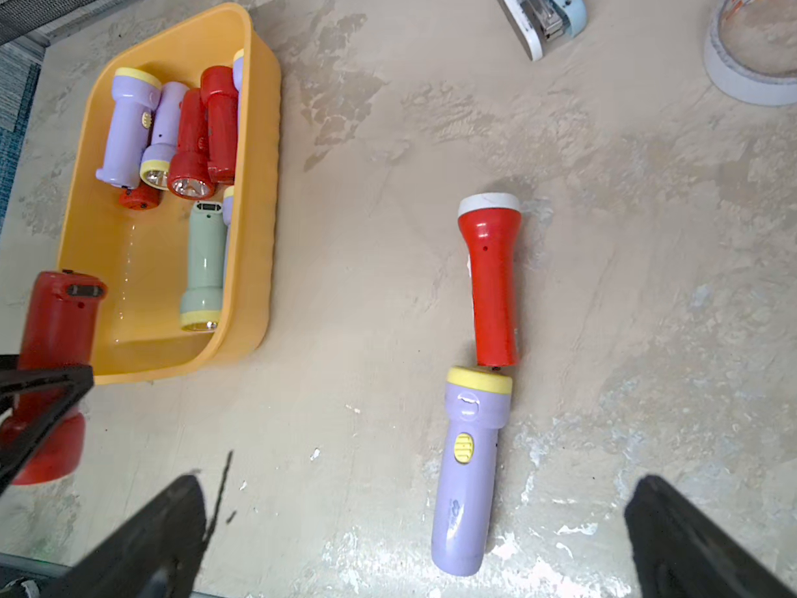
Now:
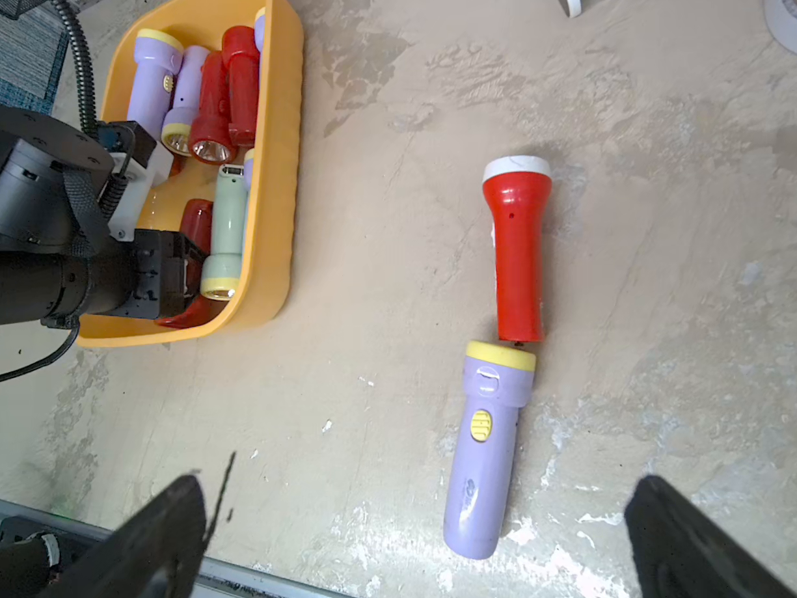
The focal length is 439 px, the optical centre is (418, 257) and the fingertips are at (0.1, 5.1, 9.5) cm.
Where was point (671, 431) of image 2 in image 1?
[637, 444]
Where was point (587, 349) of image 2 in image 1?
[559, 370]
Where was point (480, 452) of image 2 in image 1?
[464, 473]
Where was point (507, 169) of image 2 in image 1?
[480, 205]
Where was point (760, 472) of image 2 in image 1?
[717, 477]
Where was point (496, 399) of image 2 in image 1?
[477, 422]
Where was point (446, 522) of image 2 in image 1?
[434, 542]
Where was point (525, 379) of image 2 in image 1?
[503, 402]
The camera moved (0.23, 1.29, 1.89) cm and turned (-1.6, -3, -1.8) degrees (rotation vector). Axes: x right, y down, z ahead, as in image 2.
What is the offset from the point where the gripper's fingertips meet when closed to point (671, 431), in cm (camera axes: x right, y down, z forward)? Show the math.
In image 1: (637, 444)
Lens distortion: small
With the camera's turn undone = (637, 444) rotated by (1.6, 3, 1.8) degrees = (658, 442)
Shift in x = 658 - 671 = -13 px
Pixels from centre = 658 - 418 = 240 px
Depth = (focal length × move right - pixels from centre × move ahead) / shift = (439 × 0.23 - 240 × 1.89) / (-13) = (100.97 - 453.6) / (-13) = -352.63 / (-13) = 27.1 cm
Right of the camera ≈ 15.5 cm
Down from the camera ≈ 10.1 cm
Offset = (right, down, depth) - fingertips = (15.5, 10.1, 27.1) - (0.1, 5.1, 9.5) = (15.4, 5.0, 17.6) cm
Would the fingertips close on that exact spot? no
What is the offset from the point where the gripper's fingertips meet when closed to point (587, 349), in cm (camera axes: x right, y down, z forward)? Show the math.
In image 1: (559, 370)
Lens distortion: small, but non-square pixels can throw off triangulation
Depth by eye ≈ 29.4 cm
Right of the camera ≈ 11.3 cm
Down from the camera ≈ 5.7 cm
Offset = (right, down, depth) - fingertips = (11.3, 5.7, 29.4) - (0.1, 5.1, 9.5) = (11.2, 0.6, 19.9) cm
Would the fingertips close on that exact spot? no
